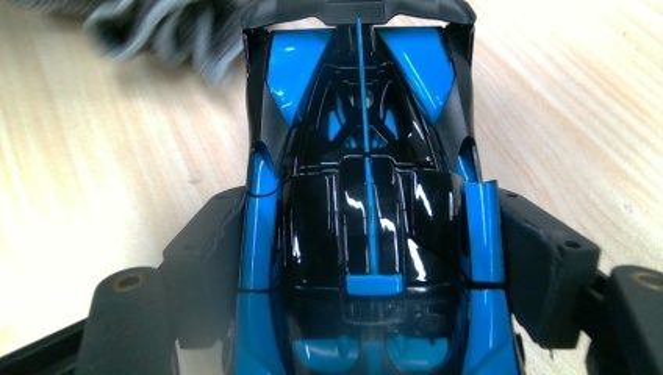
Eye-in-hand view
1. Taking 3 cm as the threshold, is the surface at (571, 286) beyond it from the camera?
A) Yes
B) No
A) Yes
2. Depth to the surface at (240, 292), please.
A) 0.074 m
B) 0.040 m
A) 0.074 m
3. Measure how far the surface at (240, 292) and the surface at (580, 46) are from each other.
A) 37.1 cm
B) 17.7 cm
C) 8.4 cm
B) 17.7 cm
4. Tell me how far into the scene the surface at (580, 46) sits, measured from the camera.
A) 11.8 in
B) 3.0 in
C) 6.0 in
C) 6.0 in
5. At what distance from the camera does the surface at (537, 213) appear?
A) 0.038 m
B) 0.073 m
B) 0.073 m
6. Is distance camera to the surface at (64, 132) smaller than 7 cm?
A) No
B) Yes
A) No
